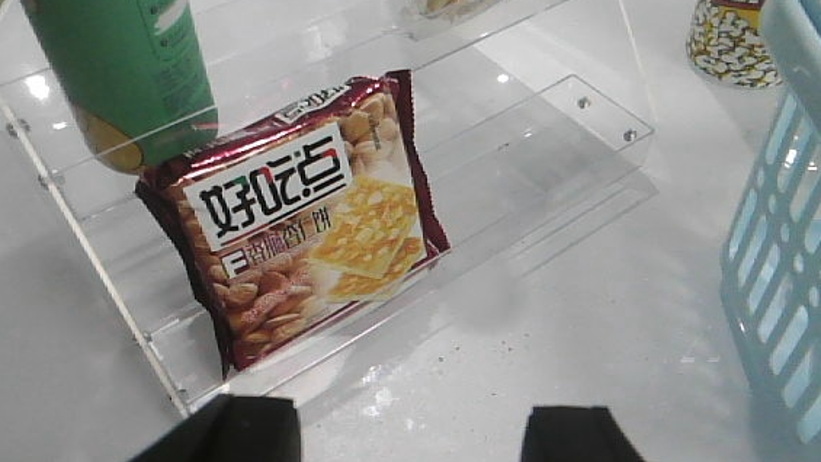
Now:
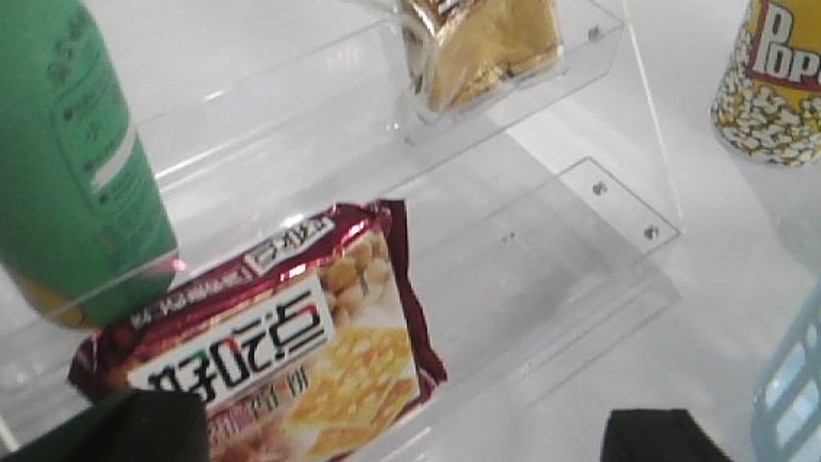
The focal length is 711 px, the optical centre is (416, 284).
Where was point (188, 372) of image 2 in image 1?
[232, 194]
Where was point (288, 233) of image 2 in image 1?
[311, 96]
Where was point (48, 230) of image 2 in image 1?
[122, 66]
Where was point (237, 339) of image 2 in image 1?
[271, 170]
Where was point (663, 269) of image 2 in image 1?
[641, 168]
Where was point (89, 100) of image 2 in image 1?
out of view
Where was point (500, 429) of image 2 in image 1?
[497, 292]
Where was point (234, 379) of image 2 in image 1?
[269, 207]
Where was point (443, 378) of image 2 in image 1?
[446, 247]
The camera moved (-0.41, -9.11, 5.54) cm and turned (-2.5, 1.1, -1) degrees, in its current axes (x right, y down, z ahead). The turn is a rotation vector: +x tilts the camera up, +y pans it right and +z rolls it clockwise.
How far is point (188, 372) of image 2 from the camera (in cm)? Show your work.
Same point in image 1: (232, 194)
Lens distortion: small
Corrected for the turn = (232, 194) rotated by (2.5, -1.1, 1) degrees = (218, 158)
Parallax in y = 158 - 372 = -214 px
Pixels from centre = 158 - 284 = -126 px
Depth = (focal length * move down - pixels from centre * move ahead) / parallax = (711 * (-9.11) - (-126) * 5.54) / (-214) = (-6477.21 - (-698.04)) / (-214) = -5779.17 / (-214) = 27.0 cm
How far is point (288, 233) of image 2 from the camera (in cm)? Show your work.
Same point in image 1: (311, 96)
Lens distortion: small
Corrected for the turn = (311, 96) rotated by (2.5, -1.1, 1) degrees = (299, 60)
Parallax in y = 60 - 233 = -173 px
Pixels from centre = 60 - 284 = -224 px
Depth = (focal length * move down - pixels from centre * move ahead) / parallax = (711 * (-9.11) - (-224) * 5.54) / (-173) = (-6477.21 - (-1240.96)) / (-173) = -5236.25 / (-173) = 30.3 cm
